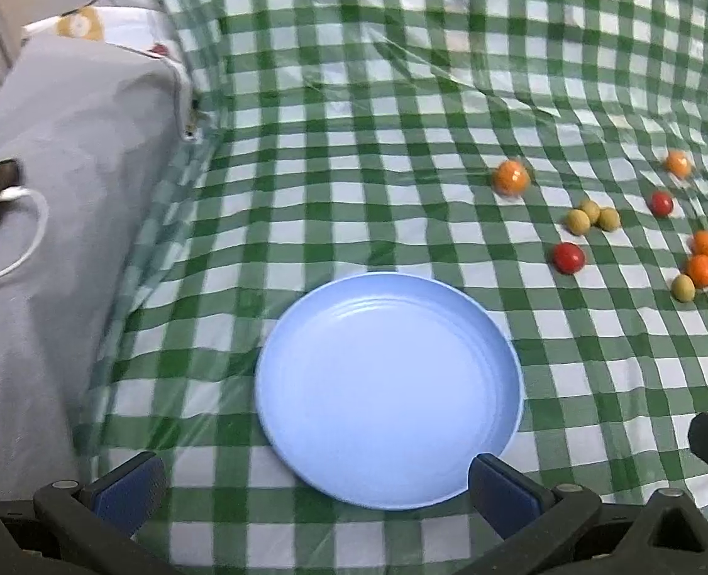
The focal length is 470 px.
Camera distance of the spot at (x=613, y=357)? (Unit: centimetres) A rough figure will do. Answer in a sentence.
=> The spot at (x=613, y=357) is at a depth of 36 centimetres.
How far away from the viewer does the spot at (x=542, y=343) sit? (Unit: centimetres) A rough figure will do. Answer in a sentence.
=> The distance from the camera to the spot at (x=542, y=343) is 37 centimetres.
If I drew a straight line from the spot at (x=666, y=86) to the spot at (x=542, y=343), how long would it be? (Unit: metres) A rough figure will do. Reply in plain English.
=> Straight-line distance, the spot at (x=666, y=86) to the spot at (x=542, y=343): 0.55 metres.
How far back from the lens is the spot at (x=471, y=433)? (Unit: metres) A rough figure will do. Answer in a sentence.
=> Looking through the camera, the spot at (x=471, y=433) is about 0.32 metres away.
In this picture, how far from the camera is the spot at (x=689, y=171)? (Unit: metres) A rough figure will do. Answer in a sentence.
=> The distance from the camera to the spot at (x=689, y=171) is 0.52 metres.
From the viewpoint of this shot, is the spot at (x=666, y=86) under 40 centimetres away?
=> nope
